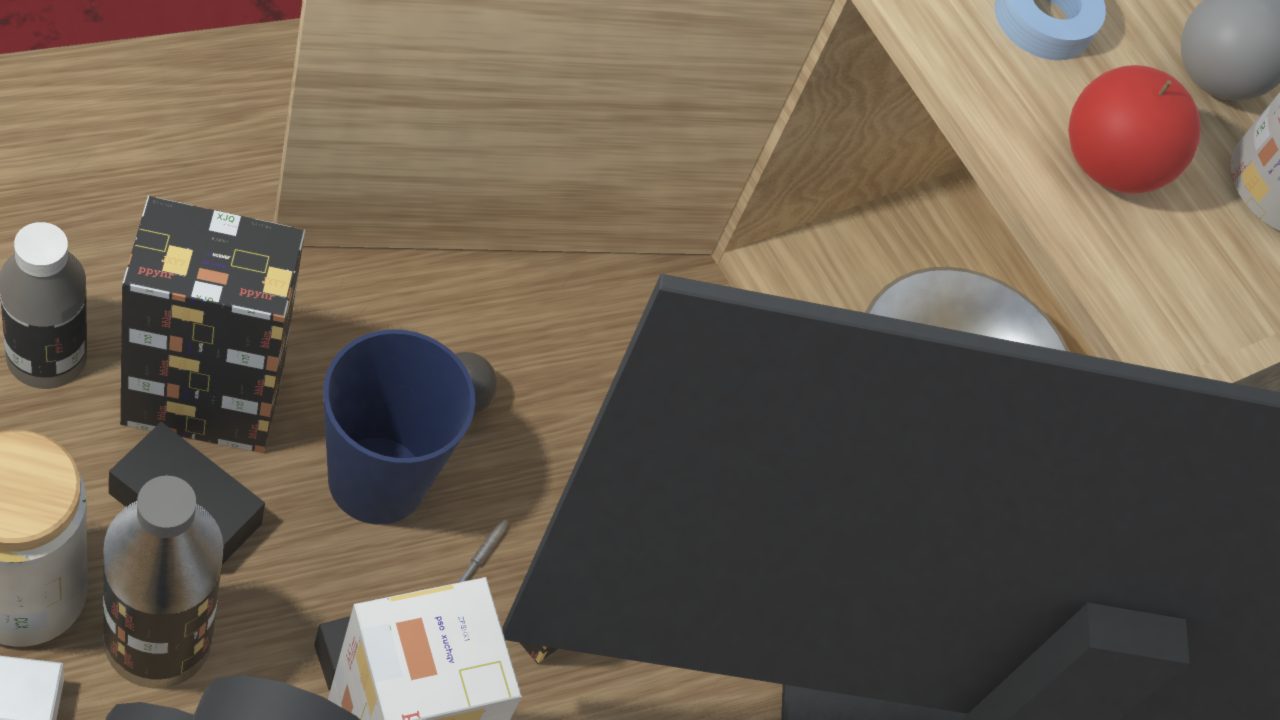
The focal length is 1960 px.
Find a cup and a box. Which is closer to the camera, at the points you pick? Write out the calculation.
Cup: pixel (392, 418), depth ≈ 126.3 cm
Box: pixel (206, 322), depth ≈ 113.0 cm
Comparison: 113.0 < 126.3
Closer to the camera: box
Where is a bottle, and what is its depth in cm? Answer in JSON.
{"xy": [44, 308], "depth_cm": 116.8}
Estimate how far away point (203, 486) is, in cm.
120.5
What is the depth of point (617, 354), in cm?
135.9
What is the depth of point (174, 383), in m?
1.194
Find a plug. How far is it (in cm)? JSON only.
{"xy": [485, 548], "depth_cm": 125.5}
